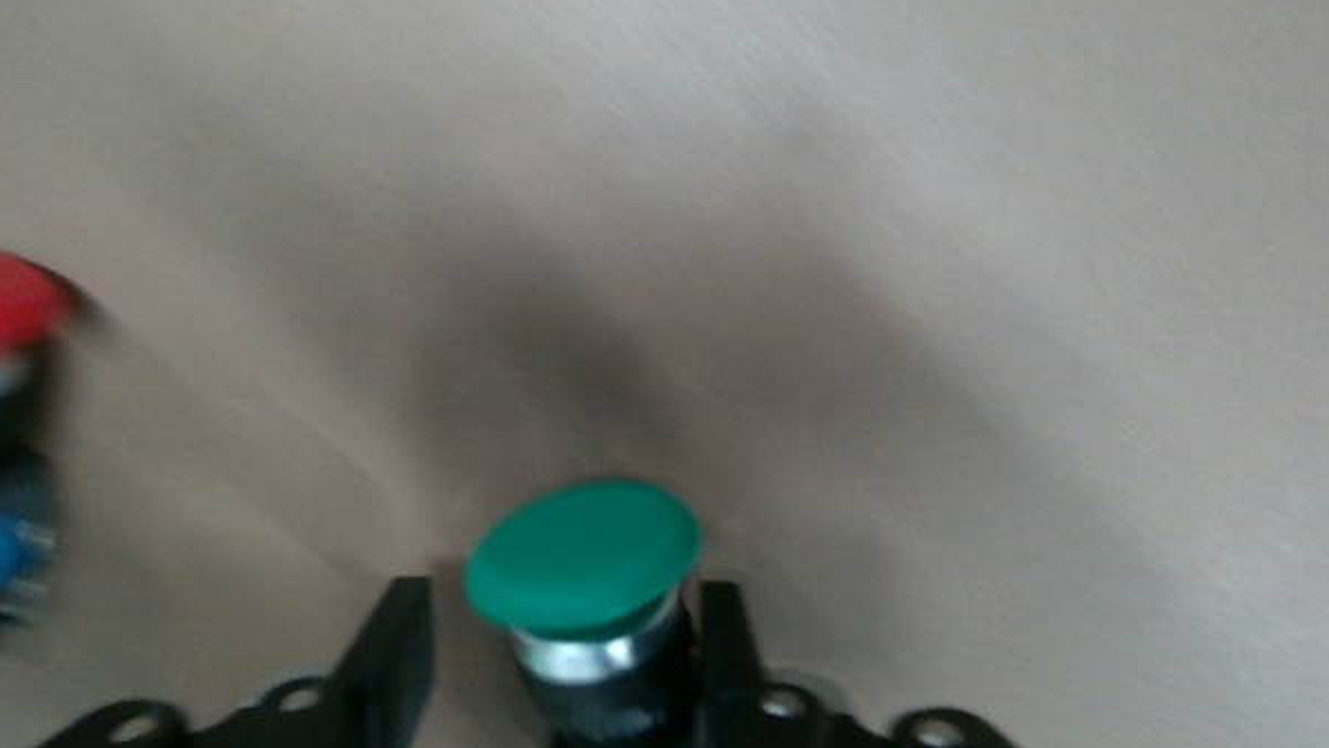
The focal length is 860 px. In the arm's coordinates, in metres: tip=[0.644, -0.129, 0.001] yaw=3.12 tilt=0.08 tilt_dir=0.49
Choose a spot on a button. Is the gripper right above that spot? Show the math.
Button: pixel (582, 559)
Where the gripper would land: (569, 630)
Offset right in the picture ≈ 0.005 m
Offset up in the picture ≈ 0.023 m
Picture right, in the arm's axes = (cos(yaw), sin(yaw)) = (cos(3.12), sin(3.12)) = (-1.000, 0.022)
Picture up, in the arm's axes = (-sin(yaw), cos(yaw)) = (-0.022, -1.000)
Move = offset right * picture right + offset up * picture up = 0.005 * (-1.000, 0.022) + 0.023 * (-0.022, -1.000) = (-0.006, -0.023) m
Goal = tip + move = (0.644, -0.129) + (-0.006, -0.023) = (0.638, -0.152) m
Length of the move = sqrt((-0.006)^2 + (-0.023)^2) = 0.024 m
Lined up (within 0.02 m)? 0.024 >= 0.02, so no
